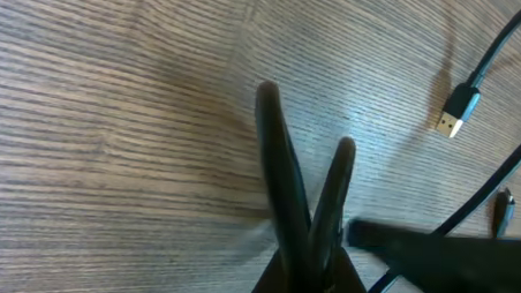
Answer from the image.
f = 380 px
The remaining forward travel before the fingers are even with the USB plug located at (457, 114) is 139 mm.
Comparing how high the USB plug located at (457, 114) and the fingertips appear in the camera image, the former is higher.
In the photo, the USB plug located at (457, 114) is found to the right of the gripper.
